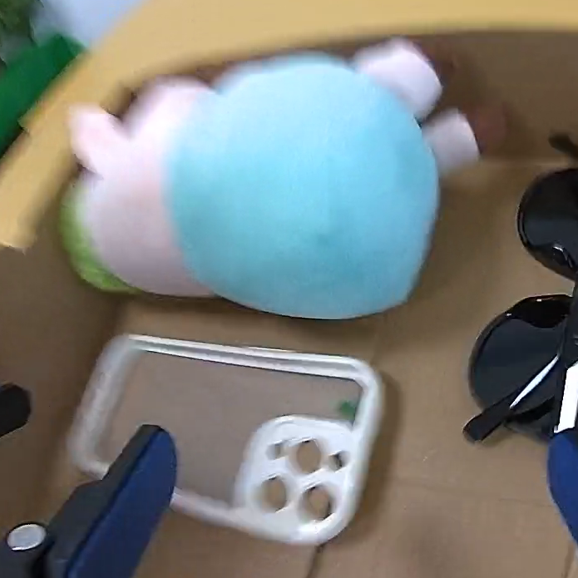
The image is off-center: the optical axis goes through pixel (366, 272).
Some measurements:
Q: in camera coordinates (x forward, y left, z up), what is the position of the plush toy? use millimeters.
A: (163, 25, 32)
